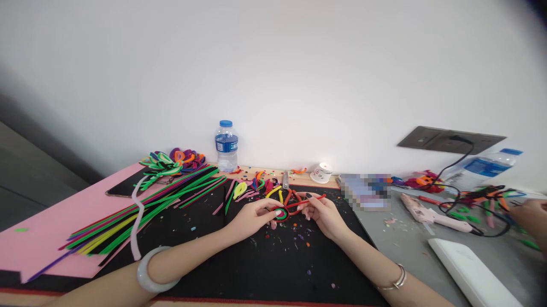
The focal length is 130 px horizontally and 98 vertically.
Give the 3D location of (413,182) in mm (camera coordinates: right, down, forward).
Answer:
(497, 137, 479)

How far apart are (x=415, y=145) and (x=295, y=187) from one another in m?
0.400

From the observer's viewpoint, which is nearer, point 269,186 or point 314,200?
point 314,200

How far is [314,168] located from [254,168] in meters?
0.224

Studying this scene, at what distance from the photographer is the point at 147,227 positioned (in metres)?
0.282

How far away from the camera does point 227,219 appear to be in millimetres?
309

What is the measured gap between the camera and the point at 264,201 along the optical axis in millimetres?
291

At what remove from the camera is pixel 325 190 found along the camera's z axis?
438 mm

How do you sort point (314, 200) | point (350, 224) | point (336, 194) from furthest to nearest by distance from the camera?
point (336, 194), point (350, 224), point (314, 200)

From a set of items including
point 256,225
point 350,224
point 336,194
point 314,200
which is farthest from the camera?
point 336,194

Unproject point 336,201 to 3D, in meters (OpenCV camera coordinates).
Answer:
(0.191, 0.192, 0.407)

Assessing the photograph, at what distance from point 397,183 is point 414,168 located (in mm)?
118

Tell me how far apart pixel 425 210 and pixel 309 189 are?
0.316 metres

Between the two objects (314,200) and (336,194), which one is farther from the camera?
(336,194)

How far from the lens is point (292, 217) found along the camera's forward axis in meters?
0.340

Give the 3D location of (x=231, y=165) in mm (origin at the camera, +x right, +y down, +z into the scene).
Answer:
(-142, 55, 459)

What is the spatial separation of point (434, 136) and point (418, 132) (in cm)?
5.5

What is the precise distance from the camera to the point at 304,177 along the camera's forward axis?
49.7 centimetres

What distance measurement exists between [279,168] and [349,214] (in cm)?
27.3

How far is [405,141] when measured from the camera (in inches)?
15.71

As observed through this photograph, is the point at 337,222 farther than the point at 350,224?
No

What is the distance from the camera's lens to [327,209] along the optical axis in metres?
0.289

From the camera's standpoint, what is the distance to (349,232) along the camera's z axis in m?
0.263
